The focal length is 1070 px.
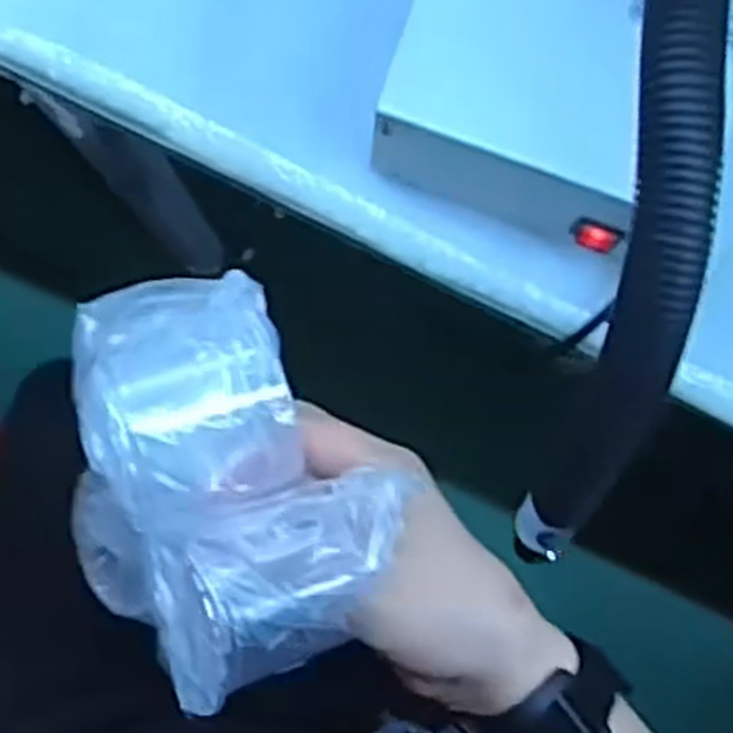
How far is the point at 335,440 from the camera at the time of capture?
387mm

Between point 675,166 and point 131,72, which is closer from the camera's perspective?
point 675,166

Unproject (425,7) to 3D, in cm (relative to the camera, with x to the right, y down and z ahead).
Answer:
(2.7, -16.1, 49.0)

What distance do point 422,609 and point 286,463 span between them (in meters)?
0.075

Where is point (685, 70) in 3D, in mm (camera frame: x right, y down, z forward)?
(102, -95, 344)

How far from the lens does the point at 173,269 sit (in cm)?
140.3

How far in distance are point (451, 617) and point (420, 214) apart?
0.280 m

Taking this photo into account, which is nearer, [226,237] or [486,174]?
[486,174]

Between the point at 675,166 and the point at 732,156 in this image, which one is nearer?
the point at 675,166

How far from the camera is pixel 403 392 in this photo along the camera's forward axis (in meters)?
1.343

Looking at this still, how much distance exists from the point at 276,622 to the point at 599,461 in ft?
0.497

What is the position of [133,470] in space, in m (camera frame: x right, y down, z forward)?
(-0.069, 0.031, 0.323)

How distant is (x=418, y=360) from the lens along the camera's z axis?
1.321m

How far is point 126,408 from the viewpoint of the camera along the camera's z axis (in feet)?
1.054

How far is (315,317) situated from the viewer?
139.2 cm

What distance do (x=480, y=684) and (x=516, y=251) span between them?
0.916 feet

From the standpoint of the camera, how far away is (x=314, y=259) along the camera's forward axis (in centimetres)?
136.4

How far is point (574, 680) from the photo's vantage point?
14.37 inches

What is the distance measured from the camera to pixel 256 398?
32.6 centimetres

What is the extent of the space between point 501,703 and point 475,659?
0.064 ft

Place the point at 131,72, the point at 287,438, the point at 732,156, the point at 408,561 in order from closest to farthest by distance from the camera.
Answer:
the point at 287,438, the point at 408,561, the point at 732,156, the point at 131,72

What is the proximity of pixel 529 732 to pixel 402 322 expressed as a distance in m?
0.967

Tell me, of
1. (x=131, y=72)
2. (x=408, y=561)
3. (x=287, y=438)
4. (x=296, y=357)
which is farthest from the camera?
(x=296, y=357)
